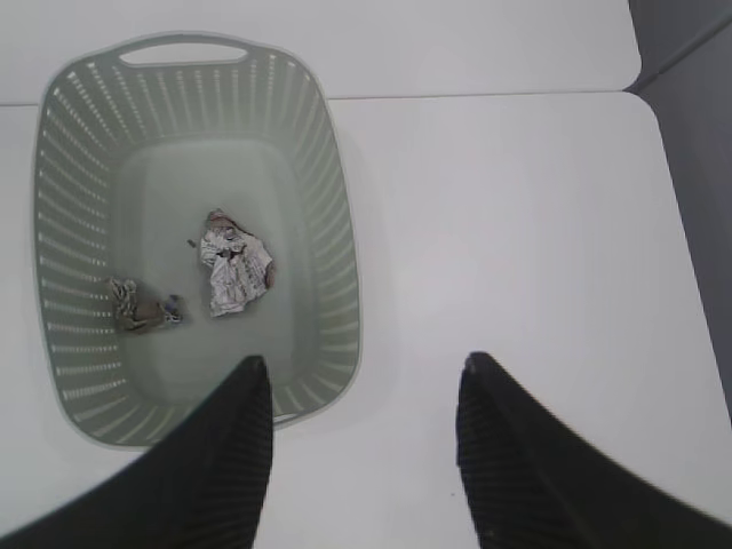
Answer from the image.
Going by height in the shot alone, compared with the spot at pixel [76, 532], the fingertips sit higher.
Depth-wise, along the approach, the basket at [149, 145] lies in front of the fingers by 284 millimeters.
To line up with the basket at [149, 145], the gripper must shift left.
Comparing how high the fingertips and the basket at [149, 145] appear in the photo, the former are lower.
